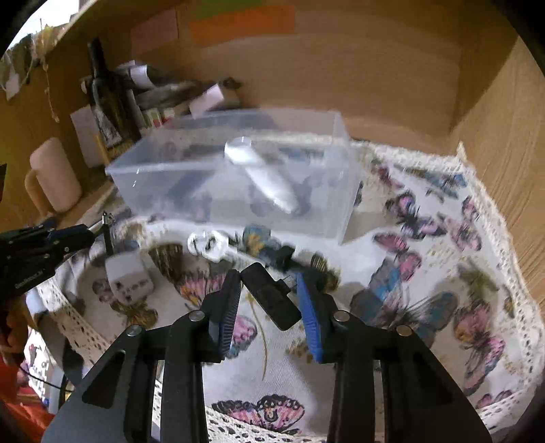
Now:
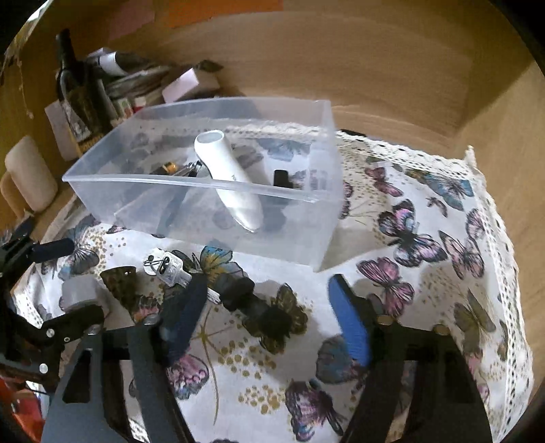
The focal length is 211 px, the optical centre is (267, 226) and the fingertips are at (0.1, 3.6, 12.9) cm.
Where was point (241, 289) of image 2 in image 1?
[284, 253]
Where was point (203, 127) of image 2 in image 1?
[229, 137]
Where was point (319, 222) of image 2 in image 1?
[341, 201]
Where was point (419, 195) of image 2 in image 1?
[419, 187]
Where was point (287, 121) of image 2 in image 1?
[303, 131]
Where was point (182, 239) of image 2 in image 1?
[222, 224]
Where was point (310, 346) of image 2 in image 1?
[342, 301]
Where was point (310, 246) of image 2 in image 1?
[335, 222]
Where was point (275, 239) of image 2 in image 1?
[307, 215]
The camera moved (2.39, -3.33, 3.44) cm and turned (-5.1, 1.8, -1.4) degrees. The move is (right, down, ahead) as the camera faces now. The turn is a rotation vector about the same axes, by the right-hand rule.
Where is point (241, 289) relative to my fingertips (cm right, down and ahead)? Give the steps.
In image 1: (284, 253)
Lens distortion: small
With the camera's turn undone = (284, 253) rotated by (5.1, -1.8, 1.4) degrees = (277, 234)
Parallax in y = 234 - 289 = -55 px
Pixels from centre = 234 - 226 = 8 px
Depth = (focal length * move down - pixels from centre * move ahead) / parallax = (211 * (-3.33) - 8 * 3.44) / (-55) = (-702.63 - 27.52) / (-55) = -730.15 / (-55) = 13.3 cm
Right of the camera = (x - centre x) * depth / focal length = (241 - 267) * 13.3 / 211 = -1.6 cm
Down from the camera = (y - centre y) * depth / focal length = (289 - 226) * 13.3 / 211 = 4.0 cm
From the fingertips = (right, down, depth) - fingertips = (-1.6, 4.0, 13.3) - (0.1, 3.6, 12.9) = (-1.7, 0.4, 0.4) cm
Between the fingers? yes
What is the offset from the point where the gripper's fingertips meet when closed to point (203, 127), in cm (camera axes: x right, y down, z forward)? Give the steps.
In image 1: (229, 137)
Lens distortion: too large to triangulate
Depth ≈ 27.5 cm
Right of the camera ≈ -9.4 cm
Down from the camera ≈ -14.5 cm
From the fingertips = (right, down, depth) - fingertips = (-9.4, -14.5, 27.5) - (0.1, 3.6, 12.9) = (-9.5, -18.1, 14.6) cm
Between the fingers? no
